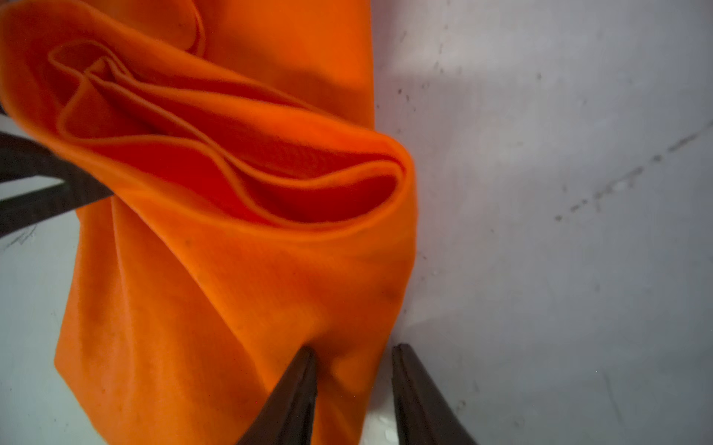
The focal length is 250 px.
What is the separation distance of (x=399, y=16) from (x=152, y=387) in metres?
0.173

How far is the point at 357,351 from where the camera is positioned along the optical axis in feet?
0.302

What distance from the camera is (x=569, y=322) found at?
0.081 m

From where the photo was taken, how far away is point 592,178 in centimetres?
7.8

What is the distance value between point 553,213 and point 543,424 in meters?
0.066

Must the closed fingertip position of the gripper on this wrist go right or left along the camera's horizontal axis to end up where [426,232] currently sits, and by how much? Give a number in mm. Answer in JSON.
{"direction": "right", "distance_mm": 28}

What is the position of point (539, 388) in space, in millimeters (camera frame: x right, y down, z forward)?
(63, 53, 84)

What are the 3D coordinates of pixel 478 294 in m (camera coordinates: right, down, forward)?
(0.045, 0.026, 0.090)

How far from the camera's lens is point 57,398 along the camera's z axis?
7.19 inches

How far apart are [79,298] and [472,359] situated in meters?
0.185

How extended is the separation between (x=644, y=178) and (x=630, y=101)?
22 millimetres

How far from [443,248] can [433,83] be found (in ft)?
0.187

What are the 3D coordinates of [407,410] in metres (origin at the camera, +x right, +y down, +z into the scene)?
(0.018, 0.058, 0.080)

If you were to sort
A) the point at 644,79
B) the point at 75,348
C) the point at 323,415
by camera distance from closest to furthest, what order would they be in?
1. the point at 644,79
2. the point at 323,415
3. the point at 75,348

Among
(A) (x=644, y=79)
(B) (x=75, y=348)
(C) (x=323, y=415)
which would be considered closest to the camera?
(A) (x=644, y=79)

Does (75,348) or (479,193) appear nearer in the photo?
(479,193)

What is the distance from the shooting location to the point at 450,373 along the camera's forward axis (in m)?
0.093

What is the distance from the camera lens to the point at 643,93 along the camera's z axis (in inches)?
2.89

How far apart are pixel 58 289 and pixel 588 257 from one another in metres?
0.304

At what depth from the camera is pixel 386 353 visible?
0.101m

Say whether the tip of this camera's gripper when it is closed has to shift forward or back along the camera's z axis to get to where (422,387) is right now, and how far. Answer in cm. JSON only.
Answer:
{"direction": "back", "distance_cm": 2.3}

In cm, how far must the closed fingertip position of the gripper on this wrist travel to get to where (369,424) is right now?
3.1

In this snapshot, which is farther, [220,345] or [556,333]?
[220,345]

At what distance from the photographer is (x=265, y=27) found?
9.7 centimetres

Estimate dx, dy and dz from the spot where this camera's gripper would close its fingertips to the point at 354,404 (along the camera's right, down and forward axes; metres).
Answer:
(0.000, 0.018, 0.002)

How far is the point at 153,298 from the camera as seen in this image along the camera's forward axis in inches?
4.21

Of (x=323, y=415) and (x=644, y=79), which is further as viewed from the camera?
(x=323, y=415)
